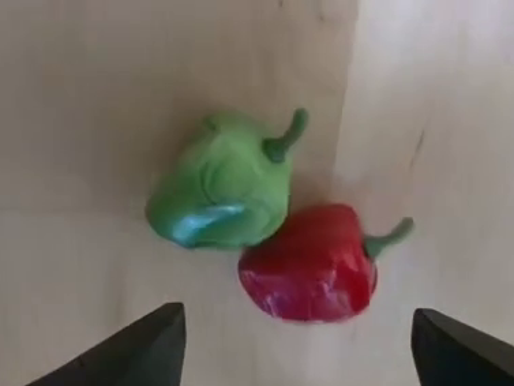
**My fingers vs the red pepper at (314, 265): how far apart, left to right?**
The horizontal offset in the image from the tool tip to the red pepper at (314, 265) is 0.2cm to the right.

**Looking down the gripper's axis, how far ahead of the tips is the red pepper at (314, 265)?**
The fingertips would draw level with the red pepper at (314, 265) after a forward move of 0.5cm.

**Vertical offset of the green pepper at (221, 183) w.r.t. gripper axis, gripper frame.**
The vertical component of the green pepper at (221, 183)'s offset from the gripper axis, in the wrist image, is 3.5cm up.

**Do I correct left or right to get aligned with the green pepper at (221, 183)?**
In this image, the green pepper at (221, 183) sits on the gripper's left.

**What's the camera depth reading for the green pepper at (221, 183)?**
Measured from the camera, the green pepper at (221, 183) is 9.7cm away.

